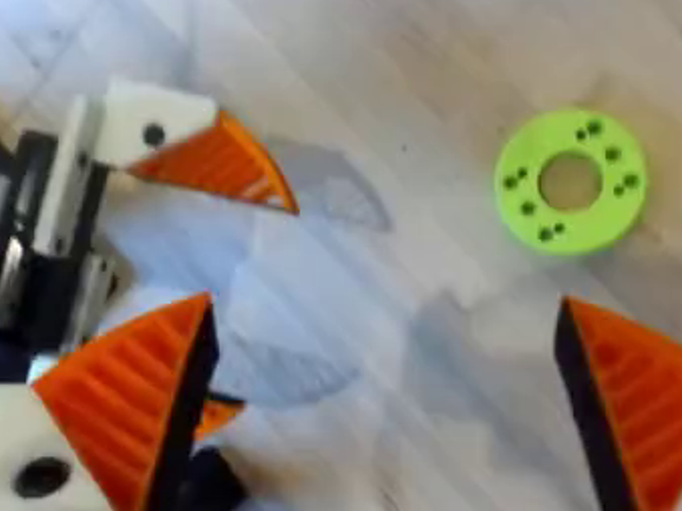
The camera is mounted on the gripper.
1. I'm trying to figure out if pixel (67, 326) or pixel (17, 1) is closer to the camera. Which?
pixel (67, 326)
2. I'm trying to figure out if pixel (290, 485) or pixel (650, 415) is closer to the camera. Which?
pixel (650, 415)
3. Distance of pixel (204, 81) from the lens in inches? A rough figure will do.
approx. 20 inches
4. Quick one: depth of pixel (270, 248) in inches? A rough figure will do.
approx. 20 inches
5. Estimate the distance that separates pixel (204, 81) and pixel (17, 1). Answer in inches. A rough figure will do.
approx. 6 inches
